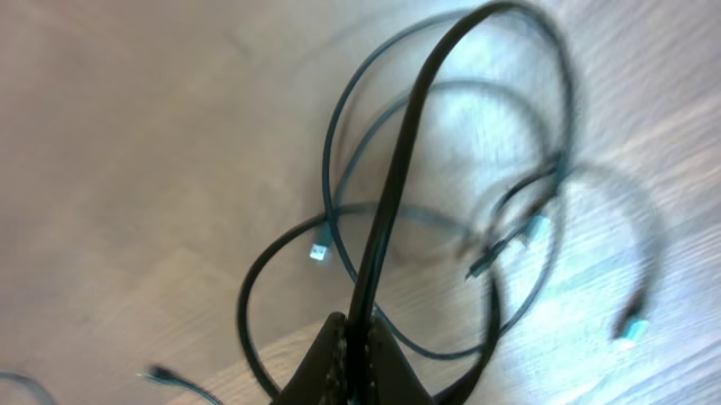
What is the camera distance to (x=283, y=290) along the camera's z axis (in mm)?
322

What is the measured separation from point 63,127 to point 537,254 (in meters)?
0.410

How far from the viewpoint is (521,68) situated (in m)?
0.245

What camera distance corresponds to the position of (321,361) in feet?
0.221

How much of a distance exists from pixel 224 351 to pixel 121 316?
0.370 feet

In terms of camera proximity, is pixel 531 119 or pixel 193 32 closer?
pixel 531 119

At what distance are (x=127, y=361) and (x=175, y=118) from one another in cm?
26.4

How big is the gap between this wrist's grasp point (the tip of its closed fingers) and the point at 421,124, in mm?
197

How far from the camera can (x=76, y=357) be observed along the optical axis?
0.389 m

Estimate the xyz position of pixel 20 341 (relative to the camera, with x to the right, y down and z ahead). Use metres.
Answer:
(-0.372, 0.151, 0.396)

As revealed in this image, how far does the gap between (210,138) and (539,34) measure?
0.253 meters

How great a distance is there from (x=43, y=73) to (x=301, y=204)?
9.70 inches

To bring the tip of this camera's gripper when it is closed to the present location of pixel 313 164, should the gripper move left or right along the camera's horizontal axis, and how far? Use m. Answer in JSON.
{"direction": "left", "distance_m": 0.036}

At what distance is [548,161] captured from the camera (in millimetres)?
257

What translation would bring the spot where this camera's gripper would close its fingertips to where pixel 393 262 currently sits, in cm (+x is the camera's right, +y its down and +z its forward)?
(2.7, 1.4, 20.1)

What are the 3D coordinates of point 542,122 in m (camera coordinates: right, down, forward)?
(0.125, -0.056, 0.251)

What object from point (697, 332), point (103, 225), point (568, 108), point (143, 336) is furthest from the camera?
point (143, 336)

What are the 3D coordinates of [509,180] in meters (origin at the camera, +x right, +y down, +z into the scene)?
(0.107, -0.016, 0.265)

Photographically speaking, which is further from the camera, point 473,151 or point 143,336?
point 143,336

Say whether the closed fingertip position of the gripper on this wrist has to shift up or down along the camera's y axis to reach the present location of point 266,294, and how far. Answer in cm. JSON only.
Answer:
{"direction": "down", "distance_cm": 4.7}

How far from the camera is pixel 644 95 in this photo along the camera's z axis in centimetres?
23.6

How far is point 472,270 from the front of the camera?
0.944 feet

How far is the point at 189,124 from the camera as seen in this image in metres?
0.296

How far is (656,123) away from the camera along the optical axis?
24.0cm

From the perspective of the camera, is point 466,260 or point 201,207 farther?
point 201,207

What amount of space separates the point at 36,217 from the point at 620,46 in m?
0.505

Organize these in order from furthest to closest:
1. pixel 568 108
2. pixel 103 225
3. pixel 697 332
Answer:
1. pixel 103 225
2. pixel 697 332
3. pixel 568 108
